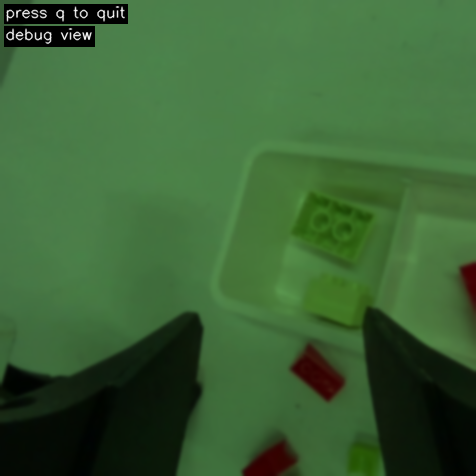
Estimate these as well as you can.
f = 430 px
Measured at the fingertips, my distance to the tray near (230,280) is 0.106 meters.
